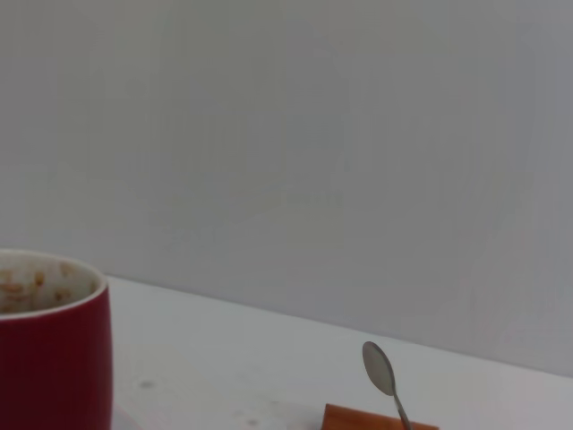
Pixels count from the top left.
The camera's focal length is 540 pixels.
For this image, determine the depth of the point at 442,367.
16.1 inches
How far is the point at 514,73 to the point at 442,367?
8.7 inches
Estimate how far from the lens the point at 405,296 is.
17.3 inches
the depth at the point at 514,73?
15.4 inches
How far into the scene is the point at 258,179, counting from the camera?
17.3 inches
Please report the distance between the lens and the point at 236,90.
16.8 inches
